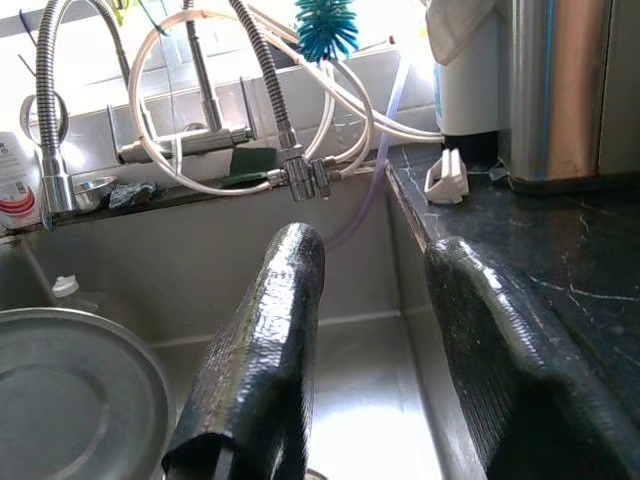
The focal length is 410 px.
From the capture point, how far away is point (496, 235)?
26.8 cm

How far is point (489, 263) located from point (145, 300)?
0.618 m

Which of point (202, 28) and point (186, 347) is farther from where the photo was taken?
point (186, 347)

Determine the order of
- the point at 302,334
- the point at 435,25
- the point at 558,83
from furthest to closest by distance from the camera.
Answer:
the point at 435,25 > the point at 558,83 > the point at 302,334

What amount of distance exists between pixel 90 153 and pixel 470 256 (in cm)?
63.6

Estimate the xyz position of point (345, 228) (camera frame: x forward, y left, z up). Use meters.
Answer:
(0.543, -0.035, 0.008)

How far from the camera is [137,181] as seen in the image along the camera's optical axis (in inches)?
22.86

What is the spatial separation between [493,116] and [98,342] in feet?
1.428

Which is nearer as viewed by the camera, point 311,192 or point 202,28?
point 311,192

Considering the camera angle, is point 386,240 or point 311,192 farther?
point 386,240

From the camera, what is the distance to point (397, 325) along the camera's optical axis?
56.8 cm

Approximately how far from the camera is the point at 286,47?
0.430 m

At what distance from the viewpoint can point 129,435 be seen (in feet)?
1.144

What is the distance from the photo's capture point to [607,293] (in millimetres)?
192

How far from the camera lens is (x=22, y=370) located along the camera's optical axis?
0.332 metres

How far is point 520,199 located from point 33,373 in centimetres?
42.9

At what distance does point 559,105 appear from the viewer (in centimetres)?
28.9

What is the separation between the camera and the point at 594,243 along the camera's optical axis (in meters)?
0.233

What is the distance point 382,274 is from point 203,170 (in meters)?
0.296

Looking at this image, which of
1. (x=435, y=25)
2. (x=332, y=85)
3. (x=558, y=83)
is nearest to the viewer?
(x=558, y=83)

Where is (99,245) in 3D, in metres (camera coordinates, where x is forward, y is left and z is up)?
(0.569, 0.318, -0.016)

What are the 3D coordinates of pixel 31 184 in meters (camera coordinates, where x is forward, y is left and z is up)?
(0.550, 0.404, 0.070)

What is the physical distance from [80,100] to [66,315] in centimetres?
39.2
